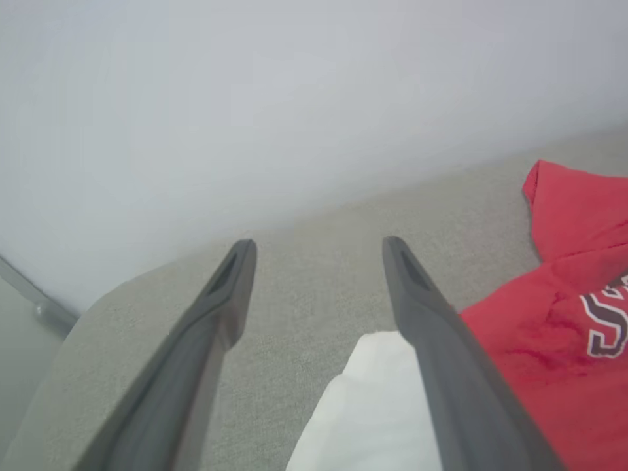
(1) Along the viewing direction, how far away is point (129, 162)?
Solution: 21.3in
(2) Find the real distance, not the image one, between point (338, 168) and point (129, 162).
Solution: 13.9in
(3) Point (338, 168) — depth?
Solution: 23.1in
